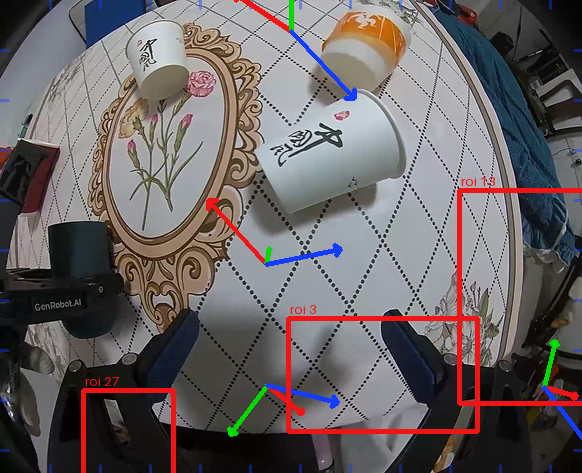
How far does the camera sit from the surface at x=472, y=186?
184 mm
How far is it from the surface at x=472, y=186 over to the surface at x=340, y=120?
188 mm
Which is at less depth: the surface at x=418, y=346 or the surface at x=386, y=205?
the surface at x=418, y=346
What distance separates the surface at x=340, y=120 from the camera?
119 mm
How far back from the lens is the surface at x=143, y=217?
181 mm
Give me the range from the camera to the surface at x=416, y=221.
184 mm
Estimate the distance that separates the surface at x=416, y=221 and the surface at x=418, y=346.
144 mm
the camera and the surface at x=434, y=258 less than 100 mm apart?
no
